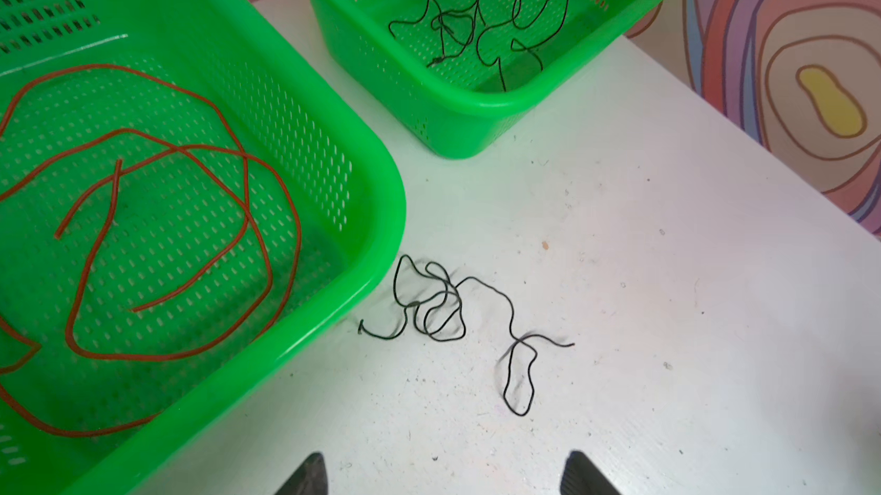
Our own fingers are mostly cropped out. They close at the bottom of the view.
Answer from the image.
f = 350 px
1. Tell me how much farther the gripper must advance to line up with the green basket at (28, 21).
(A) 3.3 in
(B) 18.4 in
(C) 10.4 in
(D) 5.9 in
C
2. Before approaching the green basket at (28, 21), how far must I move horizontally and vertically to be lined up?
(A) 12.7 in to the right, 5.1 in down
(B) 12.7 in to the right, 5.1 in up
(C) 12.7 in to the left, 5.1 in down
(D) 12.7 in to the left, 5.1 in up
D
